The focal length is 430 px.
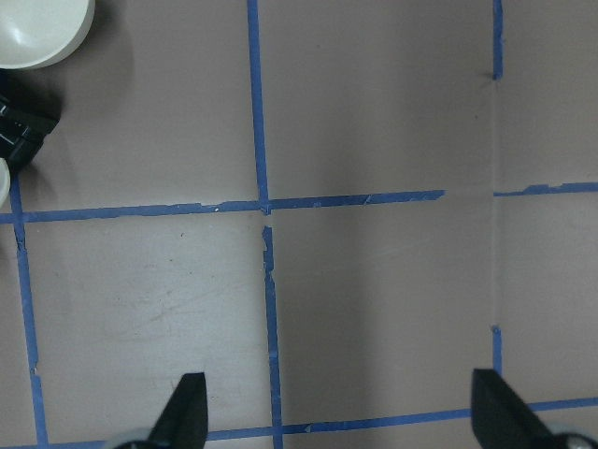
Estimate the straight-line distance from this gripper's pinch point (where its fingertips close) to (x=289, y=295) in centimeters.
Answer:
28.7

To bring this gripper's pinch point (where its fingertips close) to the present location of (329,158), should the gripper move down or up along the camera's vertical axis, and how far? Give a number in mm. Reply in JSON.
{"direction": "up", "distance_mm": 125}

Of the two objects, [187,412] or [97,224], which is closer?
[187,412]

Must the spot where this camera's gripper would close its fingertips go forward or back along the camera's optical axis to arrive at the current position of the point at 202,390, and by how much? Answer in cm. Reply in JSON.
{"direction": "back", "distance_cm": 1.9}

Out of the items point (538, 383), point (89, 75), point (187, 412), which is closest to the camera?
point (187, 412)

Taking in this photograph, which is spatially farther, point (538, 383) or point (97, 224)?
point (538, 383)

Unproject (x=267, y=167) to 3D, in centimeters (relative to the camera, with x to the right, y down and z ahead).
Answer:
(-3.4, -5.8, 43.2)

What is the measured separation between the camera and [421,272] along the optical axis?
0.452 meters

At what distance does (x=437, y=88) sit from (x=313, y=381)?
327 millimetres

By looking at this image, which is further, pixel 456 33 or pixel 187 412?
pixel 456 33

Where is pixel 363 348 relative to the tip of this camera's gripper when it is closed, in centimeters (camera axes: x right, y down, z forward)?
(5.2, 7.1, 29.6)

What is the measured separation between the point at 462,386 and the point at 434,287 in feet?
0.378

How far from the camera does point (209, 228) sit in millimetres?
434

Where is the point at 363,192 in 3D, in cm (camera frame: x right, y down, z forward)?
(6.3, -3.5, 44.1)

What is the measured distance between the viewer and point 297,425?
460 mm

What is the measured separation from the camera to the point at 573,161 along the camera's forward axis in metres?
0.450

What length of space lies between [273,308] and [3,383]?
11.11 inches

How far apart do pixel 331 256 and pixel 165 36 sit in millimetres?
268

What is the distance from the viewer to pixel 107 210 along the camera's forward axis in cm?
42.5

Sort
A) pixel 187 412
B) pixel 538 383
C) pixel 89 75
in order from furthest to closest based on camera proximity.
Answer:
pixel 538 383 > pixel 89 75 > pixel 187 412

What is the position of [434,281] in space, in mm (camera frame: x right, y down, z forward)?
(139, 57, 454)

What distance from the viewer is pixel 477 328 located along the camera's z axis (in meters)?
0.462

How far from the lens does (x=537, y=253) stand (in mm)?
458

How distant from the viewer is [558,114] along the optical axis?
1.460 ft

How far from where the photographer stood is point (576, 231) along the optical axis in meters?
0.458

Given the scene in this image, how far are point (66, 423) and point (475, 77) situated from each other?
545 mm

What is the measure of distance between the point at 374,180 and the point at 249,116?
0.139 m
